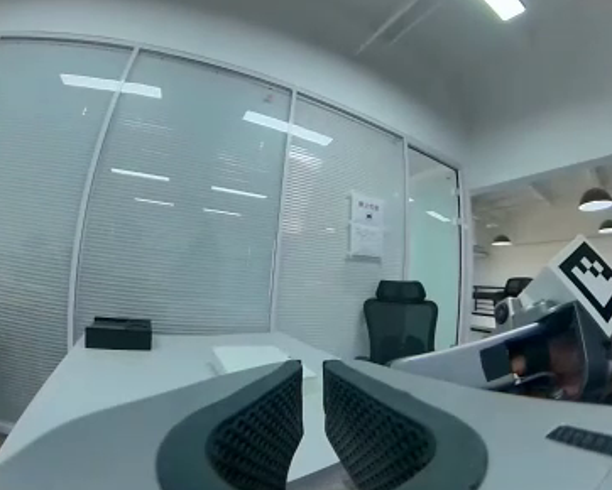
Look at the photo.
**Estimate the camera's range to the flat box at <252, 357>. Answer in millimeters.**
762 millimeters

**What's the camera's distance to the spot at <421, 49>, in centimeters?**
213.5 centimeters

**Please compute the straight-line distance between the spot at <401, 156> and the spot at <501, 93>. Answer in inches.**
56.4 inches

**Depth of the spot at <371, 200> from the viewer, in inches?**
71.3 inches

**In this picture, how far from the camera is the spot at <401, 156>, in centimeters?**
200.9 centimeters

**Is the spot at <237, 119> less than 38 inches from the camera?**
no

